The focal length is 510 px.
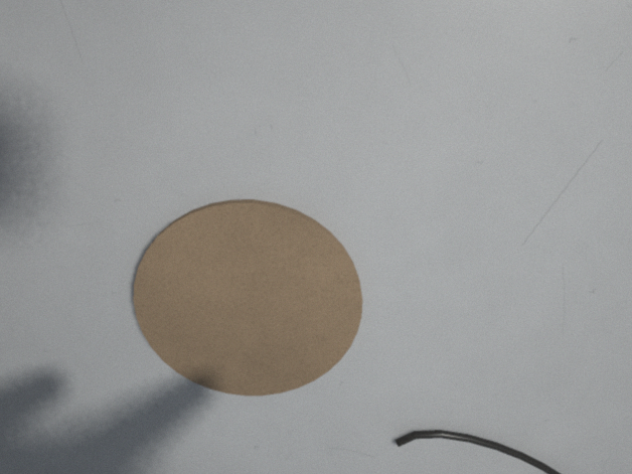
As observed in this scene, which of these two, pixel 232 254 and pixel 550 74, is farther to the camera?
pixel 232 254

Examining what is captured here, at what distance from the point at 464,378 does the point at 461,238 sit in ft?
0.245

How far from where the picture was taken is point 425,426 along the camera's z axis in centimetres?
25.3

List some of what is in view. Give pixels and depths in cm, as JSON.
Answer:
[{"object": "coaster", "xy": [248, 297], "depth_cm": 21.3}]

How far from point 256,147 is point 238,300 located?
0.066 metres

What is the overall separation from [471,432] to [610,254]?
109 millimetres

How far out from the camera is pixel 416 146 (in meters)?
0.191

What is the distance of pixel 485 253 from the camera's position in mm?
211

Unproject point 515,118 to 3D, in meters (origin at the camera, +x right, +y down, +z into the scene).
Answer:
(0.073, -0.043, 0.187)

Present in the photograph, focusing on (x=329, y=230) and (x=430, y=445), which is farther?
(x=430, y=445)

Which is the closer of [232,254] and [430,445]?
[232,254]

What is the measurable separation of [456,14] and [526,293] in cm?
11.9

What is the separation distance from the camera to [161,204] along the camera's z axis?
19.9 centimetres

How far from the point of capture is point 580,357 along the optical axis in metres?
0.236

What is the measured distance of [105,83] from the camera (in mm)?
178

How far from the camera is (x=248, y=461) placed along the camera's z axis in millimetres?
261

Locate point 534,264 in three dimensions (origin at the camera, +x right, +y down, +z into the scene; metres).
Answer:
(0.092, 0.011, 0.214)

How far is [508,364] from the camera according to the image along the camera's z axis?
23.7cm
